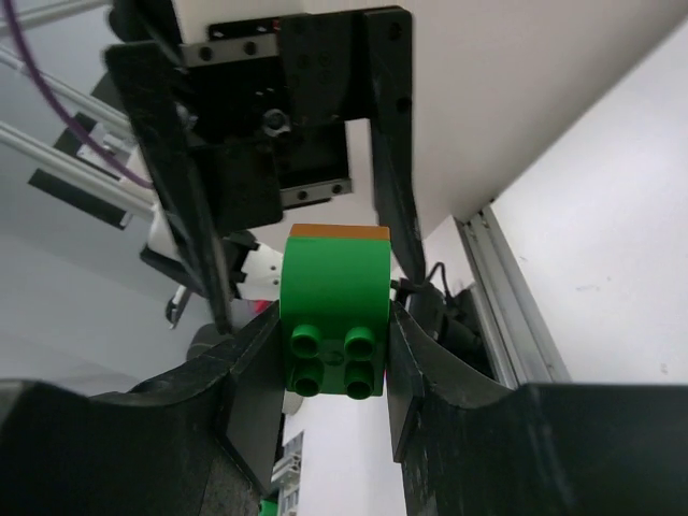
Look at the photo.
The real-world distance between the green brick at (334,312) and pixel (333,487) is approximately 71 cm.
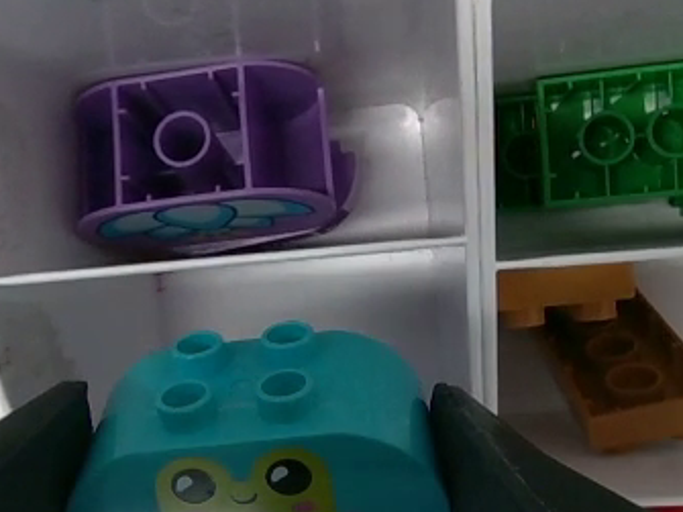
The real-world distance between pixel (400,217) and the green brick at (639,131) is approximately 7 cm.
